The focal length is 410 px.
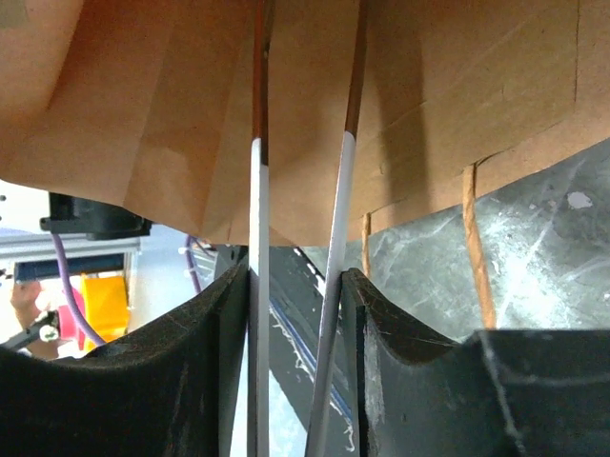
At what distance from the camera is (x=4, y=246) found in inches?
24.84

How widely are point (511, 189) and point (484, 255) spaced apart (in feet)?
0.110

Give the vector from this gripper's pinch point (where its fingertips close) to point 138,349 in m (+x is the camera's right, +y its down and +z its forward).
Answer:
(-0.027, 0.004, -0.074)

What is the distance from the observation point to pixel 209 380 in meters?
0.090

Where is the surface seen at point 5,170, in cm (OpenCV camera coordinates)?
(-13.9, -2.7, 19.3)

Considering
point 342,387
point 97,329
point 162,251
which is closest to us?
point 342,387

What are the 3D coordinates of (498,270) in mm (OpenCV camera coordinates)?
(91, 20, 192)

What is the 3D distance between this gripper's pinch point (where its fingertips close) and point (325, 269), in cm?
15.4

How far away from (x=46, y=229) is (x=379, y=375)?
14.70 inches

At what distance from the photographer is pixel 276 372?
35.7 centimetres

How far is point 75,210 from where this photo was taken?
0.361 metres

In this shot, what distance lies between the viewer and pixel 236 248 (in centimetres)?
40.3

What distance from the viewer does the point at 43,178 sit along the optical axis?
7.74 inches

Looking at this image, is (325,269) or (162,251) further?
(162,251)

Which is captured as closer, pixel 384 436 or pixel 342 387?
pixel 384 436

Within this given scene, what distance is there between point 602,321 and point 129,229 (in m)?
0.363

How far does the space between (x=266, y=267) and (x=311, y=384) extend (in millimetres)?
212

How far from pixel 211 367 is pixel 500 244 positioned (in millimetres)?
151

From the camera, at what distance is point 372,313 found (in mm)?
96

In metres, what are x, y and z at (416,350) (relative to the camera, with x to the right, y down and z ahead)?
(0.020, 0.021, 0.072)

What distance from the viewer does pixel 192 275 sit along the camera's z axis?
52.2 cm

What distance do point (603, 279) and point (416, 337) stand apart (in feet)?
0.391

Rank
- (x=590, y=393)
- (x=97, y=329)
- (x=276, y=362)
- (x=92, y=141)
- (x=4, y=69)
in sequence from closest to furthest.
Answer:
1. (x=590, y=393)
2. (x=4, y=69)
3. (x=92, y=141)
4. (x=276, y=362)
5. (x=97, y=329)

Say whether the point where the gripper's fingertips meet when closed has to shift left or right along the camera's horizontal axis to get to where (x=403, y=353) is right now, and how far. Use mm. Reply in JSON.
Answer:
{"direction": "right", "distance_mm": 20}

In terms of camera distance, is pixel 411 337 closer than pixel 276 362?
Yes

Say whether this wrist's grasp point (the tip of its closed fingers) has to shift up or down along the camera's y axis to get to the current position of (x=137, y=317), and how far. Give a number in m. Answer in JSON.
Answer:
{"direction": "down", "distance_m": 0.156}

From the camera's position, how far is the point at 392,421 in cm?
6.1
